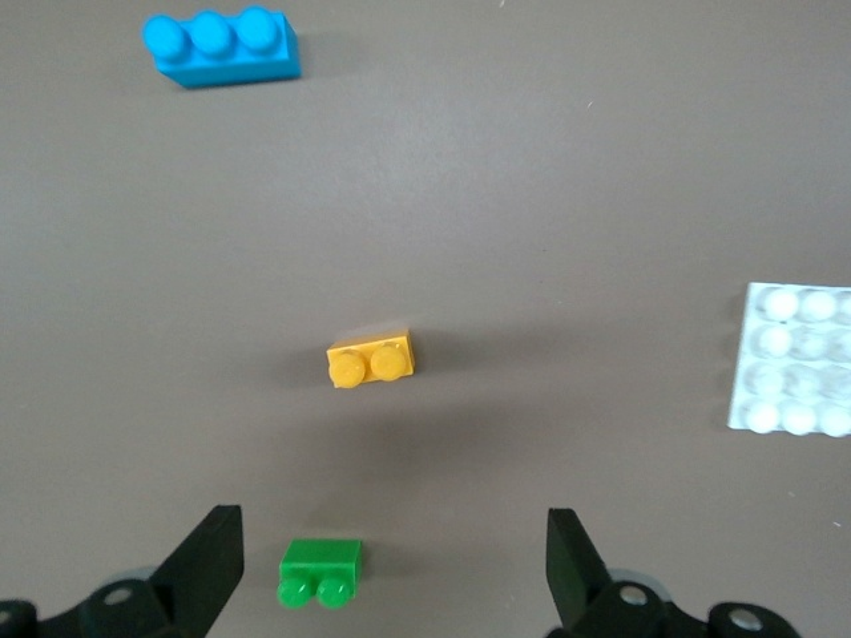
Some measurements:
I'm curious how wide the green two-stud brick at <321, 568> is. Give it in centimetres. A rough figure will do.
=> 7 cm.
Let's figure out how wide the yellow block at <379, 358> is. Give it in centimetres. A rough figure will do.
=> 3 cm.
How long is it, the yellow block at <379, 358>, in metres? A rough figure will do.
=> 0.06 m.
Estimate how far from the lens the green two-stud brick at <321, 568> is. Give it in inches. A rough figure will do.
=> 17 in.
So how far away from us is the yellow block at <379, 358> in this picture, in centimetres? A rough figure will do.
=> 39 cm.
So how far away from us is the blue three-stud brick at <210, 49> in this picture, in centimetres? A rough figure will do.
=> 35 cm.
